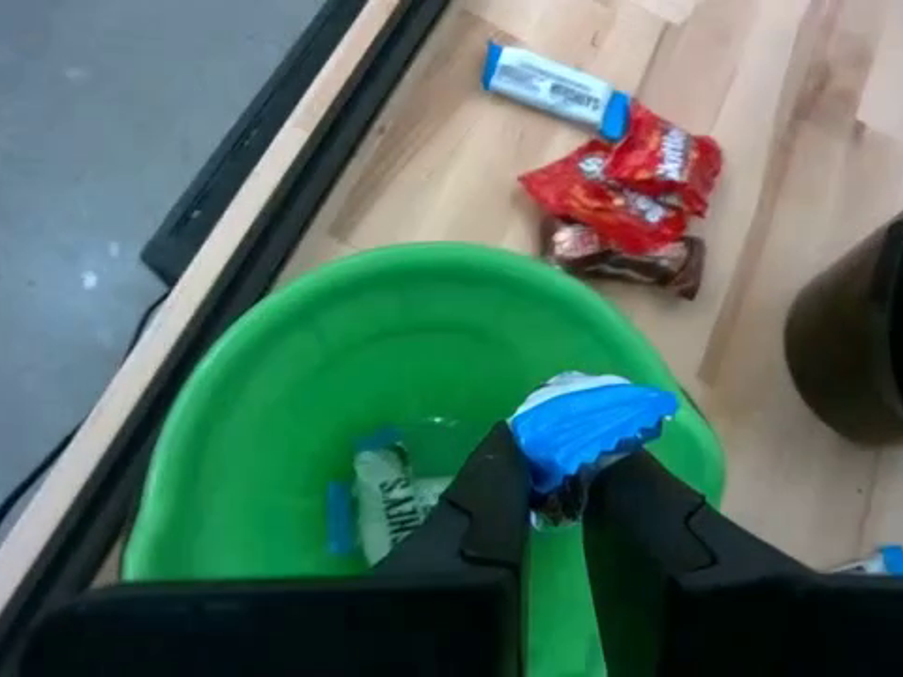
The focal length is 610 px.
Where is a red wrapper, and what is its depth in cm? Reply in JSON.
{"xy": [665, 162], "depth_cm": 34.6}
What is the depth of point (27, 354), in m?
1.064
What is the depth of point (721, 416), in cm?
34.2
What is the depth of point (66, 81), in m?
1.192
